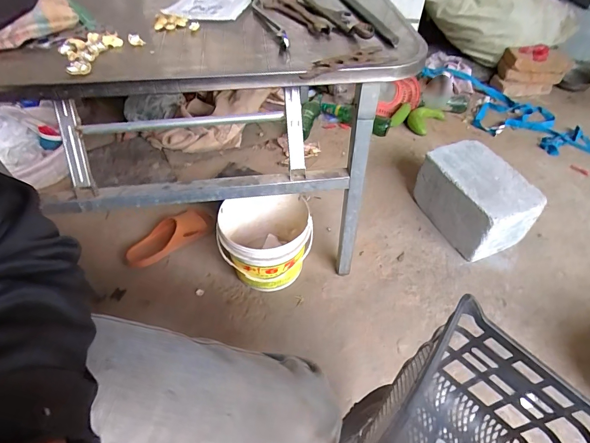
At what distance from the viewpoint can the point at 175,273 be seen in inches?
36.50

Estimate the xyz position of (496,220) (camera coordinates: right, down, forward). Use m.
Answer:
(0.458, -0.003, 0.781)

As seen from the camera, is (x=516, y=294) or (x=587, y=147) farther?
(x=587, y=147)

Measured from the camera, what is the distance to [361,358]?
0.78 m

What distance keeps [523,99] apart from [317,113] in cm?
78.2

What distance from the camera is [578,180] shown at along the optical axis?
1062 mm

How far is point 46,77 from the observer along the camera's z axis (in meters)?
0.48

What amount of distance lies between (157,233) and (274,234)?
0.994 ft

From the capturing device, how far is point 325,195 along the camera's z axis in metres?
1.10

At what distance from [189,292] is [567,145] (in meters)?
1.27

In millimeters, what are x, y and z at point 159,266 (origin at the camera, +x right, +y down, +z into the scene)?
(-346, 117, 934)

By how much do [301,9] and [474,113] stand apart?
0.92 metres

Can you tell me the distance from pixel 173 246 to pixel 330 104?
762 mm

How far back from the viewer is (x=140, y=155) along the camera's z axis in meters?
1.25

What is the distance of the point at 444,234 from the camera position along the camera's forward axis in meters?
0.96

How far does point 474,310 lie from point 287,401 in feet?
0.58

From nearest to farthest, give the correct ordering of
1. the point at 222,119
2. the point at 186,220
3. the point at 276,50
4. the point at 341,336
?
the point at 276,50
the point at 222,119
the point at 341,336
the point at 186,220

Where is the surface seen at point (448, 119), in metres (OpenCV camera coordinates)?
(0.562, -0.370, 1.264)

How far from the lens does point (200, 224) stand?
98.7 centimetres

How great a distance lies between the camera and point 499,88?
130.9 centimetres

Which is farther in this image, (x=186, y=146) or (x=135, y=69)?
(x=186, y=146)

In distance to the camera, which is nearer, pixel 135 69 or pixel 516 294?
pixel 135 69

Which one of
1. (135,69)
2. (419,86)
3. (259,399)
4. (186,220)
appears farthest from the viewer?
(419,86)
